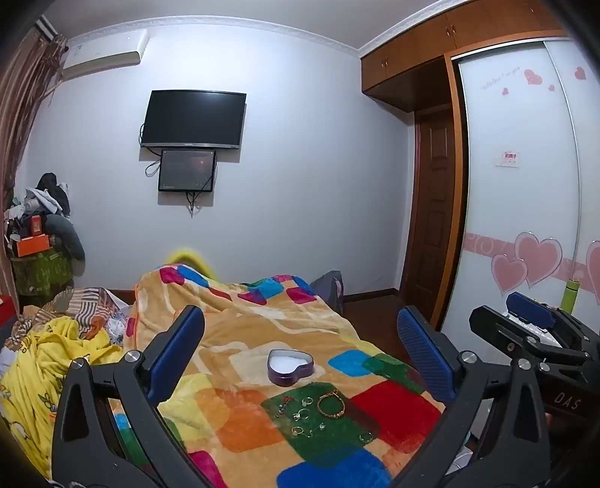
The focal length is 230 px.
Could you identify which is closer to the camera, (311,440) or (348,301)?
(311,440)

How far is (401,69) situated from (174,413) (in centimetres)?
218.2

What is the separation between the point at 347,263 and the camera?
6.885 ft

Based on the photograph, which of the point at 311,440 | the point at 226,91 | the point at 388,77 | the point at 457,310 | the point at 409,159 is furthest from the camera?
the point at 409,159

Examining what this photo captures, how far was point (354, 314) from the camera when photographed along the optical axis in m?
1.97

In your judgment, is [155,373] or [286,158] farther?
[286,158]

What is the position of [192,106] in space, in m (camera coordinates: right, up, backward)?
(-0.759, 0.948, -1.286)

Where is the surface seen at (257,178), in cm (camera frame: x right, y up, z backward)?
(-32.1, 47.1, -164.8)

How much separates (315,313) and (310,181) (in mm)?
1196

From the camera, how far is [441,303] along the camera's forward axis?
1164 mm

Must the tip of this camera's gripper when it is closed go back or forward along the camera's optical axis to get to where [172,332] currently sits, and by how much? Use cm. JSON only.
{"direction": "back", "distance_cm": 4.5}

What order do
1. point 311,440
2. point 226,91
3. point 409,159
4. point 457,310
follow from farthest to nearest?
point 409,159 > point 226,91 > point 457,310 > point 311,440

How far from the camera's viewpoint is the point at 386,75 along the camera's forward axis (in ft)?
4.84

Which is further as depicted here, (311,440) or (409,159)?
(409,159)

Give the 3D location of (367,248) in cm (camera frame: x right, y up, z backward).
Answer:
(64.5, -6.3, -216.6)

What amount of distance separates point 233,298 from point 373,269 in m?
1.69

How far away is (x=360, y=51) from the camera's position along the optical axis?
5.449 feet

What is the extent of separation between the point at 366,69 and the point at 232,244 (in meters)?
2.03

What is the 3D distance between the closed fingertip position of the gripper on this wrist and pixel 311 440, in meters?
0.29

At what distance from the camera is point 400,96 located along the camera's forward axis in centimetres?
173.4

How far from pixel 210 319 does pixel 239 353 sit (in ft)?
0.68

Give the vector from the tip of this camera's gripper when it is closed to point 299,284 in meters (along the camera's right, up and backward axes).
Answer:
(-0.008, -0.162, -0.935)

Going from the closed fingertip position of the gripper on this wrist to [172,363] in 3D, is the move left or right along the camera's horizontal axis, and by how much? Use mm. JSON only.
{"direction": "left", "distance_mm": 53}

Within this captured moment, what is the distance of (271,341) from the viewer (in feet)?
1.78

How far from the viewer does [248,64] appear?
1.42m

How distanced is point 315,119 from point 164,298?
170.4 centimetres

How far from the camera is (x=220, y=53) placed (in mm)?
1303
